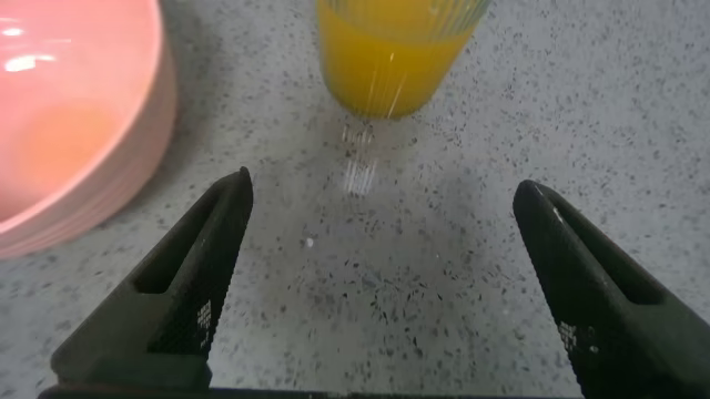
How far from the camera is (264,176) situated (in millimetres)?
189

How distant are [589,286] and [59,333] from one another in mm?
203

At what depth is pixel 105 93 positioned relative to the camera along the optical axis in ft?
0.603

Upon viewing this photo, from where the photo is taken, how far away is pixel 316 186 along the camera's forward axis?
190 millimetres

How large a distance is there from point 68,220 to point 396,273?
0.135m

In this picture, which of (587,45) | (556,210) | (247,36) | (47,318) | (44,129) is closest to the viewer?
(556,210)

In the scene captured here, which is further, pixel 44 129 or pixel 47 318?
pixel 44 129

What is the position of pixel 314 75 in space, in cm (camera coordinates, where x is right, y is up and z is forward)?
(-2.2, 7.5, 21.1)

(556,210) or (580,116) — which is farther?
(580,116)

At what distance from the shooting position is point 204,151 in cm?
19.1

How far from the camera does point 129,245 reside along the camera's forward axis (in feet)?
0.565

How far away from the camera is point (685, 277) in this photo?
192mm

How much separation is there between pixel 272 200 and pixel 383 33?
0.311 feet

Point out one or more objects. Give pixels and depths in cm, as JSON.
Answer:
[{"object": "bowl", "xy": [67, 111], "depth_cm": 18.5}, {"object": "cup", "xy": [395, 44], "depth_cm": 14.7}]

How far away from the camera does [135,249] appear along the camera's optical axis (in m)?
0.172

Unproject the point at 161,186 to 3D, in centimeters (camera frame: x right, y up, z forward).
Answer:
(-9.7, 0.9, 18.3)

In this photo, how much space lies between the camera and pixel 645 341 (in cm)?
6.8

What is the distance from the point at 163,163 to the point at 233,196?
0.104 meters
